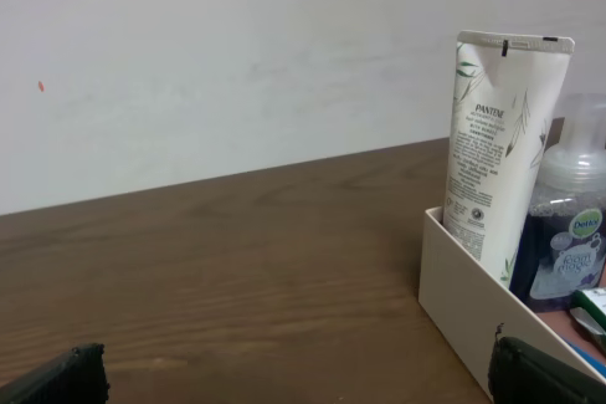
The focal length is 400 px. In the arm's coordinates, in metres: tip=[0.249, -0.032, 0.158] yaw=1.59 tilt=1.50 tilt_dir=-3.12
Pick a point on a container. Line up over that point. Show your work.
Container: at (451, 286)
Spot straight below the gripper: below the image
Offset right in the image ≈ 0.105 m
Offset up in the image ≈ 0.154 m
Image right, in the arm's axes = (cos(yaw), sin(yaw)) = (cos(1.59), sin(1.59)) = (-0.019, 1.000)
Image up, in the arm's axes = (-sin(yaw), cos(yaw)) = (-1.000, -0.019)
Move = offset right × image right + offset up × image up = 0.105 × (-0.019, 1.000) + 0.154 × (-1.000, -0.019) = (-0.156, 0.102) m
Target = tip + move = (0.249, -0.032) + (-0.156, 0.102) = (0.093, 0.070) m
Distance to move = √((-0.156)² + 0.102²) = 0.186 m
Already lined up (within 0.02 m)? 0.186 ≥ 0.02, so no
